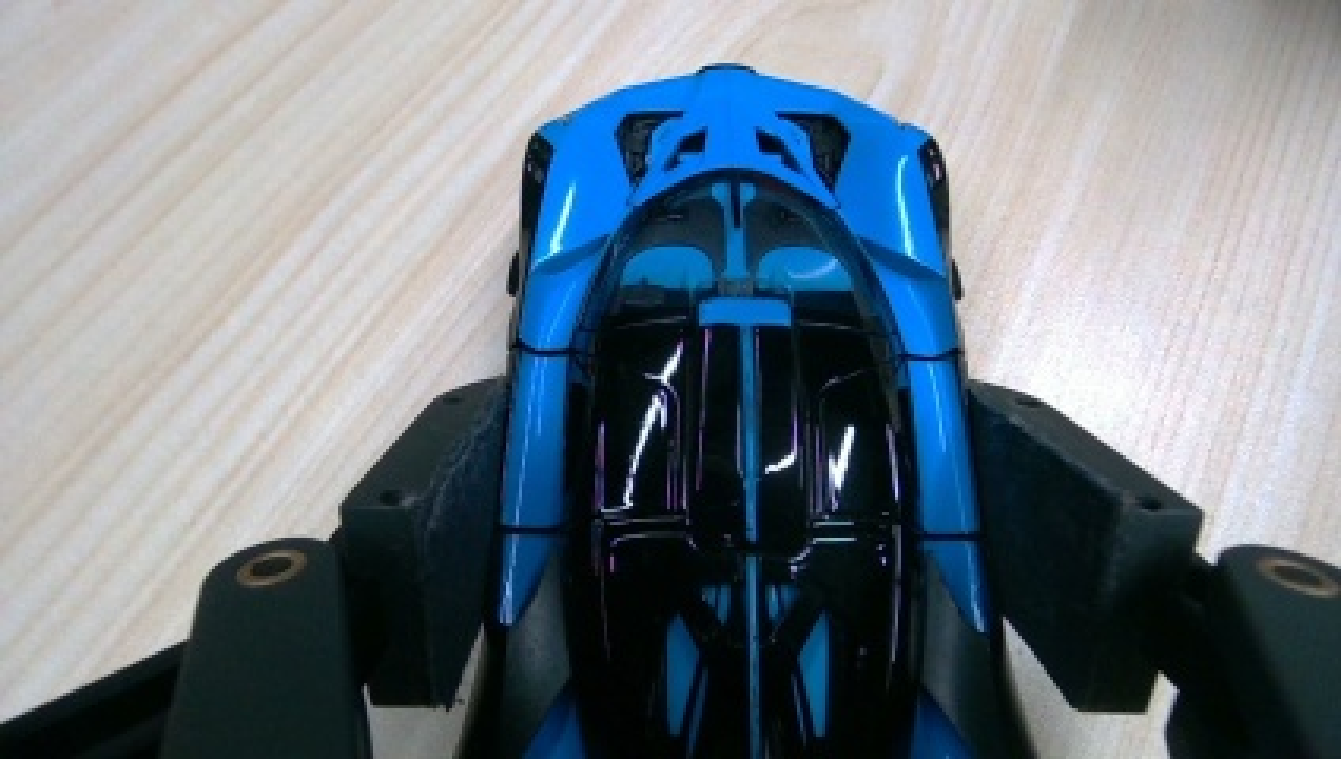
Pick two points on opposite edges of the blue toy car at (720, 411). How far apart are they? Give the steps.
Real size: about 5.5 cm
Edge pixels: (510, 411), (963, 411)
Size in pixels = 963 - 510 = 453 px
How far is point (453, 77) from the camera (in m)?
0.153
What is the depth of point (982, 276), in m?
0.125
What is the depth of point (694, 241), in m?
0.090
